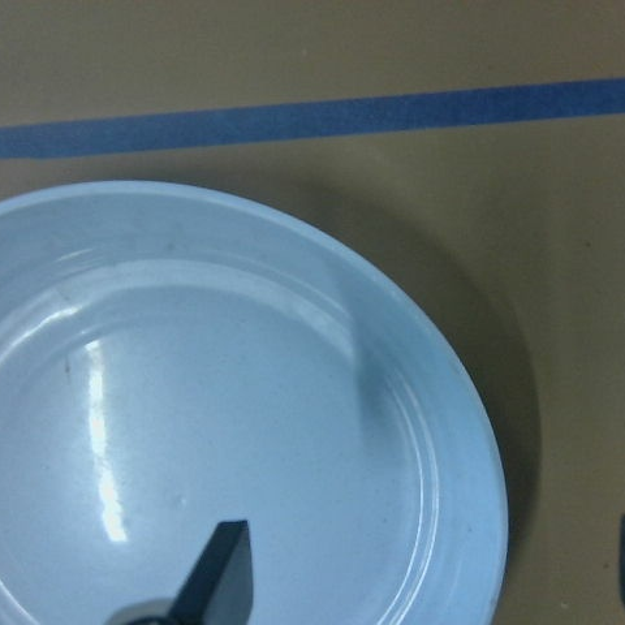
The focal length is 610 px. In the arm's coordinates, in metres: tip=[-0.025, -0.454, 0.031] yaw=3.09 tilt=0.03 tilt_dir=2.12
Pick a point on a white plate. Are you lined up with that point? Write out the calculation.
White plate: at (189, 363)
Where the gripper would land: (423, 484)
Error right in the picture ≈ -0.070 m
Error up in the picture ≈ 0.040 m
Picture right, in the arm's axes = (cos(yaw), sin(yaw)) = (cos(3.09), sin(3.09)) = (-0.999, 0.052)
Picture up, in the arm's axes = (-sin(yaw), cos(yaw)) = (-0.052, -0.999)
Move = error right * picture right + error up * picture up = -0.070 * (-0.999, 0.052) + 0.040 * (-0.052, -0.999) = (0.068, -0.044) m
New position = tip + move = (-0.025, -0.454) + (0.068, -0.044) = (0.043, -0.498) m
Distance to move = sqrt(0.068^2 + (-0.044)^2) = 0.081 m
Lined up (within 0.02 m)? 0.081 >= 0.02, so no
